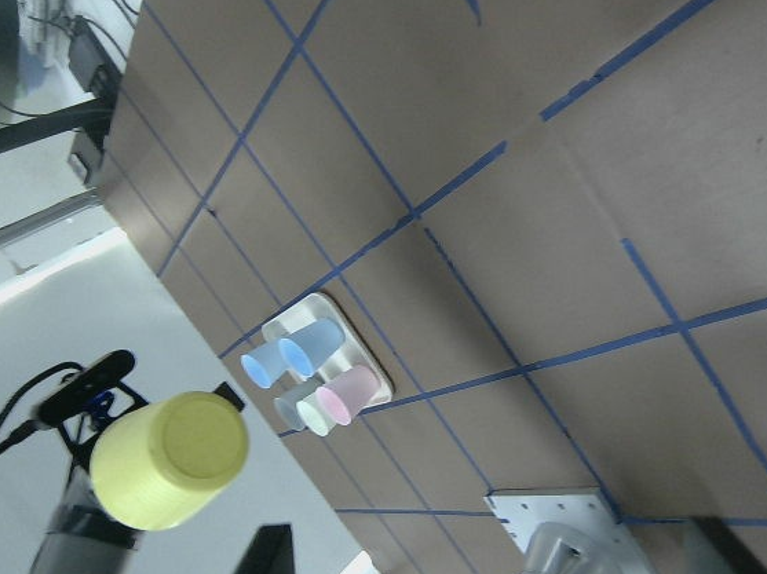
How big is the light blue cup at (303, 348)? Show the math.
Physical size ≈ 10.0 cm
Edges: (288, 364), (331, 321)
Size in the image = √((331 − 288)² + (364 − 321)²) = 61 px
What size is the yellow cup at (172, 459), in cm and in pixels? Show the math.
Physical size ≈ 11.6 cm
Edges: (97, 497), (243, 424)
Size in the image = √((243 − 97)² + (497 − 424)²) = 163 px
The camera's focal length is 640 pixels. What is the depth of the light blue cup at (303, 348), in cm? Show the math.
Distance from the camera = focal length × physical size / size in the image = 640 × 10.0 / 61 = 104.9 cm
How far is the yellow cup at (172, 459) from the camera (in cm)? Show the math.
Distance from the camera = focal length × physical size / size in the image = 640 × 11.6 / 163 = 45.5 cm
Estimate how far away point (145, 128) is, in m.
1.144
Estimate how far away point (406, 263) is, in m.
0.851
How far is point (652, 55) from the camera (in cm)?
49.8
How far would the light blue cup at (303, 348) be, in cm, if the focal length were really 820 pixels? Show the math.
Distance from the camera = focal length × physical size / size in the image = 820 × 10.0 / 61 = 134.4 cm
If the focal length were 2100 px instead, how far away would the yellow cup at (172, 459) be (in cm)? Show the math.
Distance from the camera = focal length × physical size / size in the image = 2100 × 11.6 / 163 = 149.4 cm
